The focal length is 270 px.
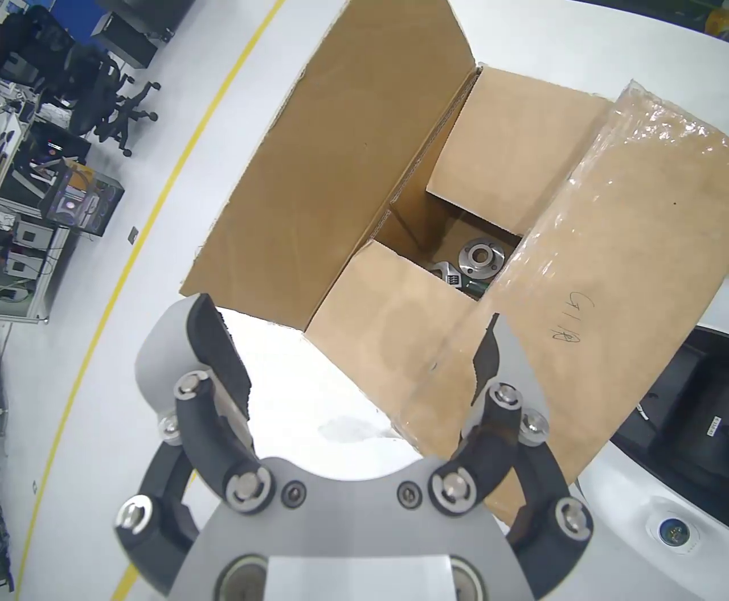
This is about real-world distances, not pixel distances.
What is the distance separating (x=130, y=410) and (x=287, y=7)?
2793mm

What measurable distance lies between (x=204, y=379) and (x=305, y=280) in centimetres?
19.1

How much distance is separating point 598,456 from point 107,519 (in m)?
2.55

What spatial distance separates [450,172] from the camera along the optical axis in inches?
10.24

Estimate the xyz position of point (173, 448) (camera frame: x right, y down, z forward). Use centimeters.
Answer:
(-5.5, 4.4, 8.0)

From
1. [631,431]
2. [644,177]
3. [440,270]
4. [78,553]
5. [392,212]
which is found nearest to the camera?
[644,177]

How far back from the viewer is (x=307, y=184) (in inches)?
8.72

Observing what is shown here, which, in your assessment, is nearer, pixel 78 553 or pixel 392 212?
pixel 392 212

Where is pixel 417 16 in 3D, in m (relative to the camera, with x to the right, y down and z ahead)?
(0.048, -0.216, 0.191)

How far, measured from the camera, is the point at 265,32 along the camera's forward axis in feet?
5.61

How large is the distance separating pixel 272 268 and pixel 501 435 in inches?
8.52

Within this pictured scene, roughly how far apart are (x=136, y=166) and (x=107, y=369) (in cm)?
158.3

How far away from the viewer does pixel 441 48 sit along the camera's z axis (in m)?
0.21

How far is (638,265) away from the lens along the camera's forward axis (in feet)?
0.55

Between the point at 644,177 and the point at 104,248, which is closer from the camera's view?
the point at 644,177

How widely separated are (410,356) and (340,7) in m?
2.15

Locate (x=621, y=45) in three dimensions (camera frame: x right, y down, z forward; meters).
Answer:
(0.375, -0.359, 0.322)

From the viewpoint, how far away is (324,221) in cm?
24.6

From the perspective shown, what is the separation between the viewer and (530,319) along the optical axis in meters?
0.19

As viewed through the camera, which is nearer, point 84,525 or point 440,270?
point 440,270

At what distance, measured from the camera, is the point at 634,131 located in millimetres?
175

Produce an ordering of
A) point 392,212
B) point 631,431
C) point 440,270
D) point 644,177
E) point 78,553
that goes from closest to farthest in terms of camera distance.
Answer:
point 644,177 → point 392,212 → point 440,270 → point 631,431 → point 78,553

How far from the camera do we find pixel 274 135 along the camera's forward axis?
0.622 feet
